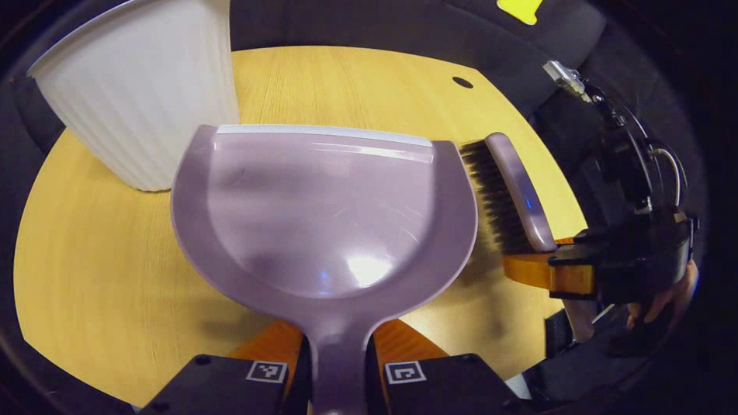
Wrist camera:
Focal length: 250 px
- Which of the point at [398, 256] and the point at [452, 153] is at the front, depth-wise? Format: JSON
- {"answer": "point at [398, 256]"}
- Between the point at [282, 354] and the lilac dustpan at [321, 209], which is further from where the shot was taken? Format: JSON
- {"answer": "lilac dustpan at [321, 209]"}
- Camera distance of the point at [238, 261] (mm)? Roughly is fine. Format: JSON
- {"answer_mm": 131}
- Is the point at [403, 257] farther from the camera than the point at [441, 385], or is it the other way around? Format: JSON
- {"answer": "point at [403, 257]"}
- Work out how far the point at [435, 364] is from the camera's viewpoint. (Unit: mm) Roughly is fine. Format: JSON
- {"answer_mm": 71}
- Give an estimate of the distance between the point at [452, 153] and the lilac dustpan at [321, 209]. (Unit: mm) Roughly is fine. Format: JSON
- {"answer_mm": 110}
